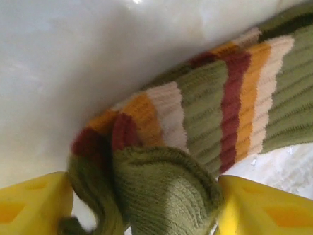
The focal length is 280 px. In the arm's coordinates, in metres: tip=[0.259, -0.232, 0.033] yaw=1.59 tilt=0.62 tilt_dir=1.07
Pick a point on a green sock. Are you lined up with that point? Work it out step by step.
Green sock: pixel (288, 84)
Where the gripper would land, going straight down: (144, 187)
Offset right in the image ≈ 0.081 m
Offset up in the image ≈ 0.002 m
Image right, in the arm's axes = (cos(yaw), sin(yaw)) = (cos(1.59), sin(1.59)) = (-0.019, 1.000)
Image up, in the arm's axes = (-sin(yaw), cos(yaw)) = (-1.000, -0.019)
Move = offset right × image right + offset up × image up = 0.081 × (-0.019, 1.000) + 0.002 × (-1.000, -0.019) = (-0.004, 0.081) m
Goal = tip + move = (0.259, -0.232) + (-0.004, 0.081) = (0.255, -0.151) m
Distance to move = √((-0.004)² + 0.081²) = 0.081 m
Lined up (within 0.02 m)? 0.081 ≥ 0.02, so no
